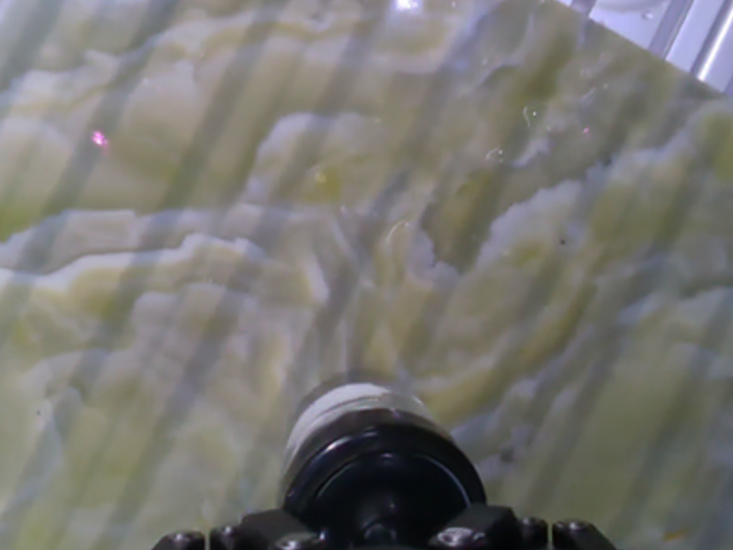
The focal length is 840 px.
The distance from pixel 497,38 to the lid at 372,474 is 225 mm.
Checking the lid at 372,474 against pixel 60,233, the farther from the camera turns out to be pixel 60,233.
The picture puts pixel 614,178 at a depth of 374 mm.
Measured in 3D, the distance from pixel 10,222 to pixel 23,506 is 118 mm.
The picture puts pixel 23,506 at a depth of 357 mm.
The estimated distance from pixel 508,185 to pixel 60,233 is 192 mm.
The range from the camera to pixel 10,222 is 356 mm.
